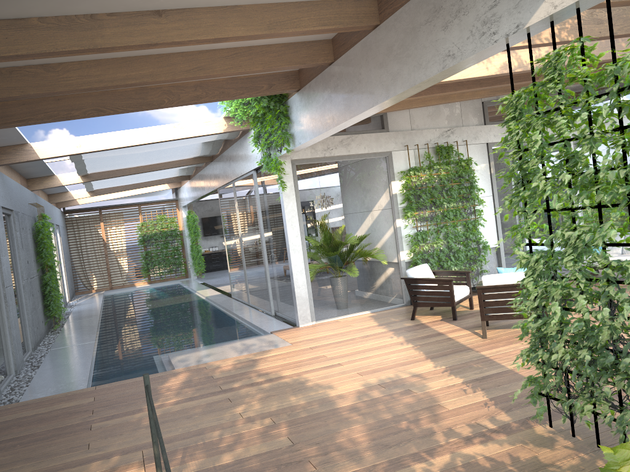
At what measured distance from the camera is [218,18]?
4589 mm

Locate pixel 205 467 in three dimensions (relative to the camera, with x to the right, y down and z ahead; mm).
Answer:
(-795, 1677, 3949)

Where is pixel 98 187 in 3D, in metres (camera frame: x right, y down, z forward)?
(-6.25, -1.41, 15.76)

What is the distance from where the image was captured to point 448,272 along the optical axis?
849 centimetres

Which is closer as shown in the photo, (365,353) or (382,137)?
(365,353)

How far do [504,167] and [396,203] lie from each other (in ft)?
7.86

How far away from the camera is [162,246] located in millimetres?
20790

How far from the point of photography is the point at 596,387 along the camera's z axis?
340cm

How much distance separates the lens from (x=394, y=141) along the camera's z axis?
30.4 ft

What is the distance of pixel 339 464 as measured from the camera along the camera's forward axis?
3730 mm

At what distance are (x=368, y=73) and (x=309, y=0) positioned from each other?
0.93 metres

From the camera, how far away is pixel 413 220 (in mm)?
9268

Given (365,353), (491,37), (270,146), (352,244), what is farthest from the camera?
(352,244)

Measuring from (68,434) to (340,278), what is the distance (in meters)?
4.89

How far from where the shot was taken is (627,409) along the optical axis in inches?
127

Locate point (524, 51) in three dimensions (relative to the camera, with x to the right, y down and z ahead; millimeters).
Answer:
(2863, -2518, 7457)

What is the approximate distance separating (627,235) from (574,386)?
7285 millimetres

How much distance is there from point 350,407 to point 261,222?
5739mm

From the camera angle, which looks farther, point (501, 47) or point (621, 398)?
point (501, 47)

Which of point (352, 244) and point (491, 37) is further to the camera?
point (352, 244)

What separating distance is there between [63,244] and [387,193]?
41.7ft

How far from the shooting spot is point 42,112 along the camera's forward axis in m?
6.20

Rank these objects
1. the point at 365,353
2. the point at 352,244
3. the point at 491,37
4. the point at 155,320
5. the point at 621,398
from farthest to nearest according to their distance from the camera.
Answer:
1. the point at 155,320
2. the point at 352,244
3. the point at 365,353
4. the point at 491,37
5. the point at 621,398
